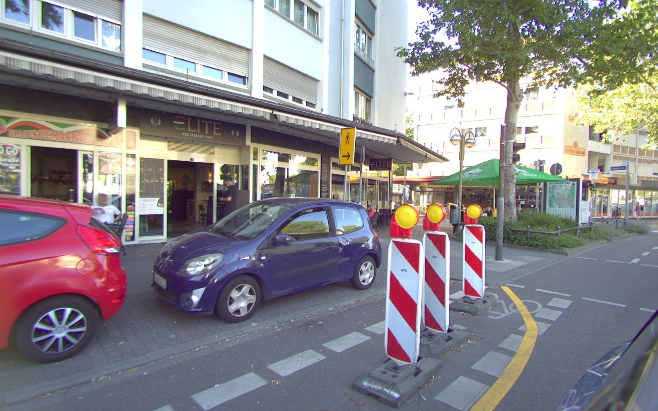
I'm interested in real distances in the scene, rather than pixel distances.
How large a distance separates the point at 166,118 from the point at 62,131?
2.26 m

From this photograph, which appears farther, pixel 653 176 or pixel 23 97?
pixel 653 176

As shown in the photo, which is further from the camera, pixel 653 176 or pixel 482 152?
pixel 653 176

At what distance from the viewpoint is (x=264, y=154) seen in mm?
11548

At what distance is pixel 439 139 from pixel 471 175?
20.3 meters

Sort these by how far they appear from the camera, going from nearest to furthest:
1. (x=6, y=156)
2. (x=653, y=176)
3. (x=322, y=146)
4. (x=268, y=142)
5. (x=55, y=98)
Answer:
(x=6, y=156) < (x=55, y=98) < (x=268, y=142) < (x=322, y=146) < (x=653, y=176)

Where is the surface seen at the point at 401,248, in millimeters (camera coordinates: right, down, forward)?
(2194, 1288, 9649)

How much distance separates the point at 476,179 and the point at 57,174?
58.0 ft

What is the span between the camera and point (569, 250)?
9669 mm

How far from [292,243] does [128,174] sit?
5964mm

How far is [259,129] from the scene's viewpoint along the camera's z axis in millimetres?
10904

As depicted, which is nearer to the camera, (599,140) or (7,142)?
(7,142)

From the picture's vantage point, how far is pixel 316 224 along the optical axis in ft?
21.2

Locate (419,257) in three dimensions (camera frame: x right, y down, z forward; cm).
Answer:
(240, 136, 864)

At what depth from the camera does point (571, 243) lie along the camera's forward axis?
34.1 feet

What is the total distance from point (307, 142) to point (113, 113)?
6.68 metres

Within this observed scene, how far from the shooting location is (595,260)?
8.57 meters

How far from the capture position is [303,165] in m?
12.7

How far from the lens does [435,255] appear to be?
8.90 metres

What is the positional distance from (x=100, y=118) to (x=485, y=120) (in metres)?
31.6

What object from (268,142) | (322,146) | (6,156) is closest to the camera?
(6,156)

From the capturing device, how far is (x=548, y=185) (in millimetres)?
15617

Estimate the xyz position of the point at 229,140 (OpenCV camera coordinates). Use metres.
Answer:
(-2.85, -1.78, 10.24)
